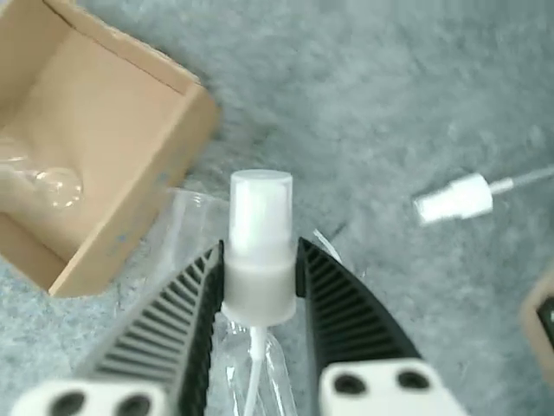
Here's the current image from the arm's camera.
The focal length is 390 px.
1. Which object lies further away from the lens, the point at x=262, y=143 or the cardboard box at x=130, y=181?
point at x=262, y=143
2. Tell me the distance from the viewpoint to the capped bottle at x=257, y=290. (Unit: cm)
12.2
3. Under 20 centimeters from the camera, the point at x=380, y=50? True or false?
false
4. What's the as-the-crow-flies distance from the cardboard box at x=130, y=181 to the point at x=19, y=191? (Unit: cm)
15.6
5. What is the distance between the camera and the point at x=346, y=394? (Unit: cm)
7.5
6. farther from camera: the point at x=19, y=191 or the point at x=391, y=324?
point at x=19, y=191
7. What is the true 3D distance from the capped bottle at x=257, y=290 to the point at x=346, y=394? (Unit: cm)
5.3
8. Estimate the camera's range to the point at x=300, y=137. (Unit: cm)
30.2
